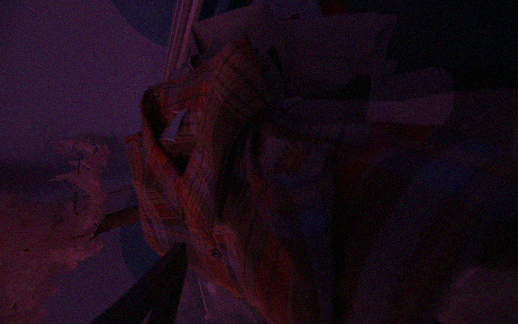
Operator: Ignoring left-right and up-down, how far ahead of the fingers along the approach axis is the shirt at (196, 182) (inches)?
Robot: 1.4 in
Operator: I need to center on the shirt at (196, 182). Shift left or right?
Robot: Left
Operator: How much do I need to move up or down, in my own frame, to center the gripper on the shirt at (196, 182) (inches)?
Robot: Up by 0.8 in
